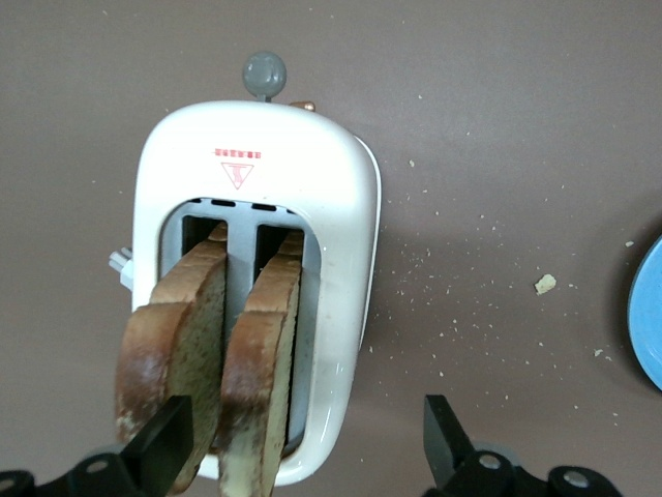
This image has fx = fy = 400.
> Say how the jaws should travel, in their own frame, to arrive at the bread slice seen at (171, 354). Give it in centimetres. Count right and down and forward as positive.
-5.3, -2.3, -0.7
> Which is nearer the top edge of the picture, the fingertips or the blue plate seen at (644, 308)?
the blue plate seen at (644, 308)
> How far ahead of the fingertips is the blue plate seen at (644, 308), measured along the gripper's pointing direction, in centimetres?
17.1
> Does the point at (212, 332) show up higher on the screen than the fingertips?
yes
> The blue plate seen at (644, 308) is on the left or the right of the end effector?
right
